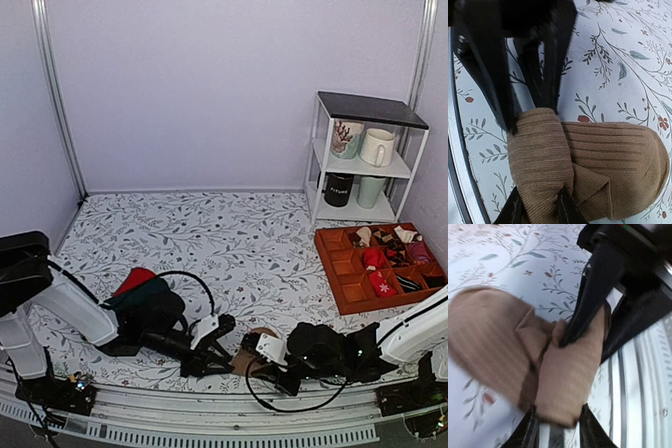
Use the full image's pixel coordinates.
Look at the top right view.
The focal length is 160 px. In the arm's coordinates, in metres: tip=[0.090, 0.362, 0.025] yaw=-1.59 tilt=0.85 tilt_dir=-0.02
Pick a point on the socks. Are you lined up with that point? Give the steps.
Socks: at (593, 153)
Where the gripper would land if lowered vertically: (539, 190)
Gap right in the image ≈ 0.041 m
Gap up in the image ≈ 0.026 m
Image right, in the arm's axes = (cos(yaw), sin(yaw)) = (cos(-1.59), sin(-1.59)) = (-0.019, -1.000)
Image up, in the arm's axes = (-sin(yaw), cos(yaw)) = (1.000, -0.019)
Move = gap right · image right + gap up · image up = 0.041 · (-0.019, -1.000) + 0.026 · (1.000, -0.019) = (0.025, -0.041) m
New position = tip + move = (0.090, 0.362) + (0.025, -0.041) = (0.115, 0.321) m
Length of the move = √(0.025² + (-0.041)²) = 0.048 m
Lined up (within 0.02 m)? 0.048 ≥ 0.02, so no
